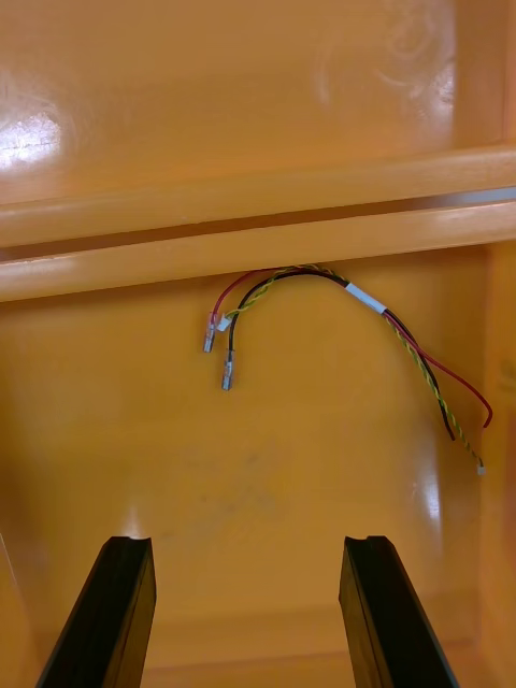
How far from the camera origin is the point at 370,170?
152 mm

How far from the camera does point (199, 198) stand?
0.503 feet

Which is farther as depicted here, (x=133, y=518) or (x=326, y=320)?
(x=133, y=518)

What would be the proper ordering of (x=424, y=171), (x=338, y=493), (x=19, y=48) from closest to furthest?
(x=424, y=171) → (x=19, y=48) → (x=338, y=493)

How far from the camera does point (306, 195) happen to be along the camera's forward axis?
0.154 meters

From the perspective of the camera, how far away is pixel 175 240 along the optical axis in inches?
6.17

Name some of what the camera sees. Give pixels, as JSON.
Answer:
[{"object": "spare cable", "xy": [367, 302]}]

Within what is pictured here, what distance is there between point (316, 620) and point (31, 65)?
0.360 metres

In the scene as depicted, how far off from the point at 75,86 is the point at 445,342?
0.229m

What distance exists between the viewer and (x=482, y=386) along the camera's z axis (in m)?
0.239

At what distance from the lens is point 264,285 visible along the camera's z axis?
0.222m

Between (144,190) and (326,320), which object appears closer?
(144,190)

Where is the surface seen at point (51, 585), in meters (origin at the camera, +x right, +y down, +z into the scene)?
(-0.129, 0.157, 0.273)

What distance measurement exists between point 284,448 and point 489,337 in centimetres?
13.0

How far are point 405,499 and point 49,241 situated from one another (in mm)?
238

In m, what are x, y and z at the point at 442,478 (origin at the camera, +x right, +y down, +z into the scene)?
(0.117, 0.082, 0.255)

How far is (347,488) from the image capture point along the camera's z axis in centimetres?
25.6

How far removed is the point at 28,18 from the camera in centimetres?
19.2
